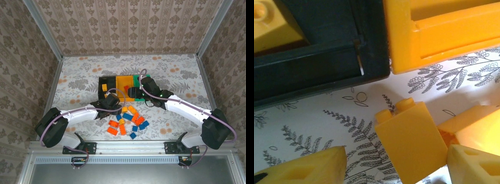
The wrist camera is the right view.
Taking depth into account, what's the distance between the black bin at pixel <318, 57> and the yellow lego at pixel <409, 141>?
Options: 21.9 inches | 5.2 inches | 10.6 inches | 2.5 inches

2.5 inches

How far should the jaws open to grab the yellow lego at pixel <409, 141>?
Options: 1.2 inches | 2.7 inches

1.2 inches

